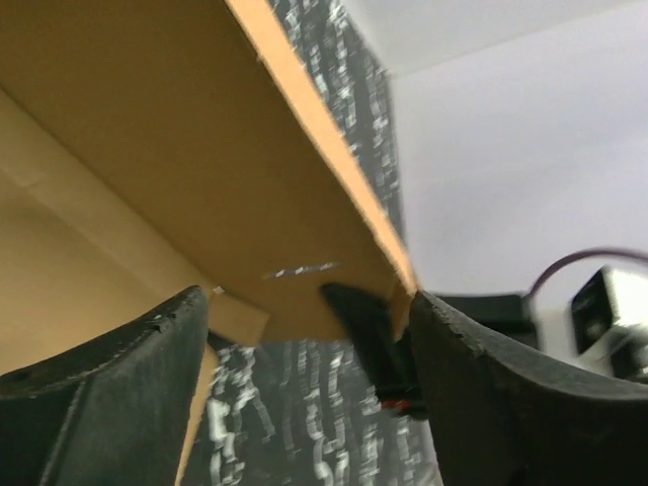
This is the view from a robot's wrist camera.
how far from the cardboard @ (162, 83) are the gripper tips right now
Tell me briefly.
The gap from the gripper tips to the cardboard @ (162, 83) is around 9.2 cm.
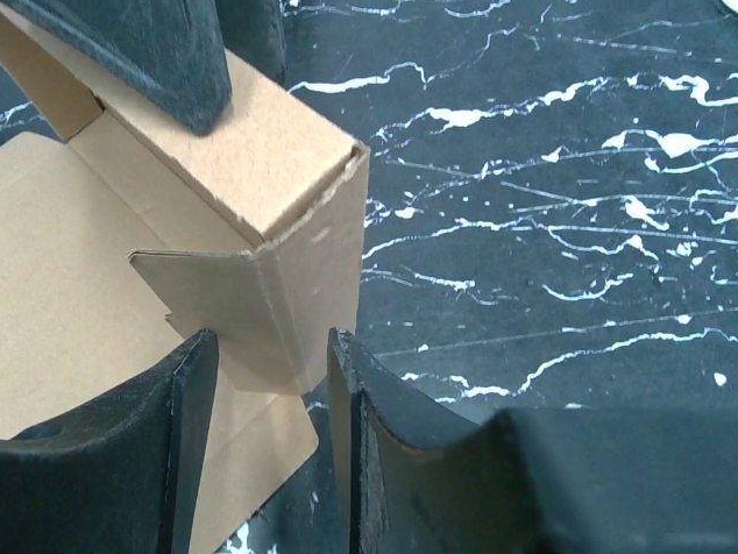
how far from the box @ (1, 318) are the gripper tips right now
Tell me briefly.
The gap from the gripper tips to the box @ (1, 318) is around 16.3 cm.
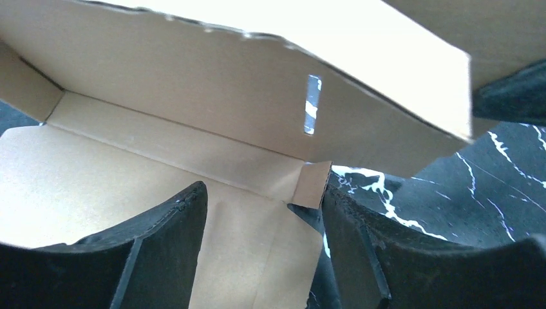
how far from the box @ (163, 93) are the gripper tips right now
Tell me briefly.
The gap from the gripper tips to the box @ (163, 93) is around 7.4 cm.
